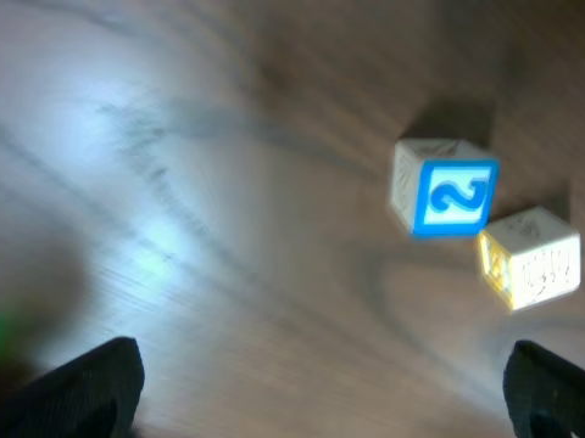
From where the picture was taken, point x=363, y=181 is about 0.166 metres away.
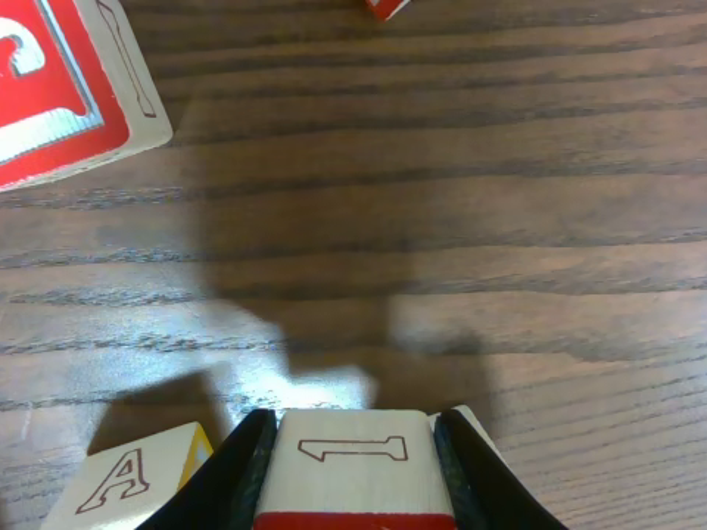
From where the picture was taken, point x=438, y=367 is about 0.127 metres away.
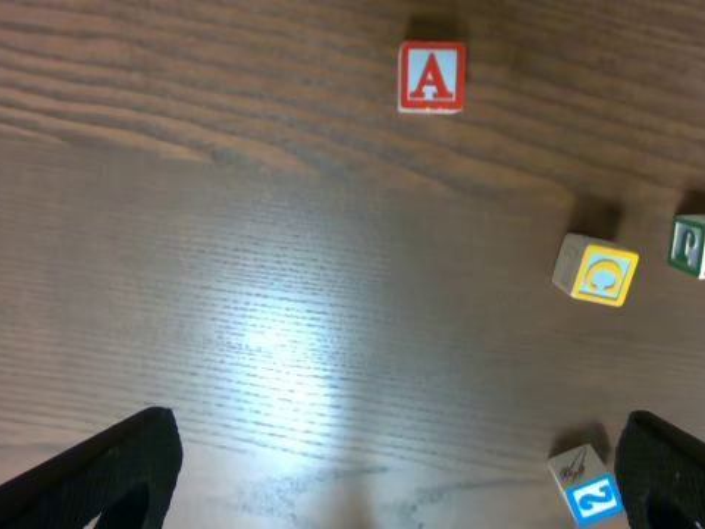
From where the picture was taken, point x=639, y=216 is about 0.259 metres away.
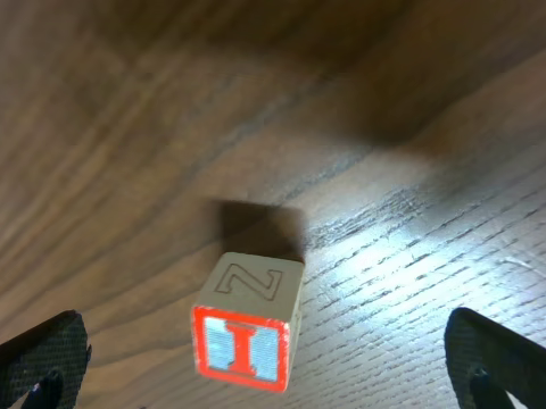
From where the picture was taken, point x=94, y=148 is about 0.129 metres away.
